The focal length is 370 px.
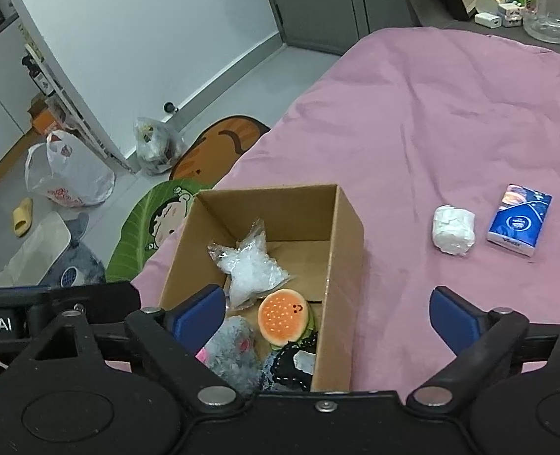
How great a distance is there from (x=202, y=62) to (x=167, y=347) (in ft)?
4.845

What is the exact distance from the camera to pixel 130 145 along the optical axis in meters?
1.302

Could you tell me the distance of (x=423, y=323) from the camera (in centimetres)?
30.3

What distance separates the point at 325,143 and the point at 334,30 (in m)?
1.113

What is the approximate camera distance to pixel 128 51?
111.4 centimetres

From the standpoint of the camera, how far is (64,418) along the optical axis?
0.158ft

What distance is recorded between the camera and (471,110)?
41.3 centimetres

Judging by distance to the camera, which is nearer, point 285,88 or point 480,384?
point 480,384

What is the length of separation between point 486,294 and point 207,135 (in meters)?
1.201

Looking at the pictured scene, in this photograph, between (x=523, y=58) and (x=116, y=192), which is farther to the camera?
(x=116, y=192)

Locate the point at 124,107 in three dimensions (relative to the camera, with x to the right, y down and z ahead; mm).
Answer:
(-578, -420, 1213)

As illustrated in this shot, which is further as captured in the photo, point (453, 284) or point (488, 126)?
point (488, 126)

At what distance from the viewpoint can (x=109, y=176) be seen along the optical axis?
1317mm

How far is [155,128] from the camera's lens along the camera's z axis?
1204mm

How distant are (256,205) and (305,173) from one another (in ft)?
0.390

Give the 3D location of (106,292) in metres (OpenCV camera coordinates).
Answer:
(-0.076, 0.029, 0.147)

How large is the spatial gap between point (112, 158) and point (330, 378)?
4.754ft

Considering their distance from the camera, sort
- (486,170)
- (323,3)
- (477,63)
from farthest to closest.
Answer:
1. (323,3)
2. (477,63)
3. (486,170)

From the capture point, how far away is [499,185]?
0.346 m

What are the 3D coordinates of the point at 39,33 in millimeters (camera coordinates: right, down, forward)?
(-787, -579, 863)

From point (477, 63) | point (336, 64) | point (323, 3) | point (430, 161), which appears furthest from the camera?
point (323, 3)

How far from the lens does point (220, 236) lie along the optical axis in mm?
397

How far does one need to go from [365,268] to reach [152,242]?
0.891 meters
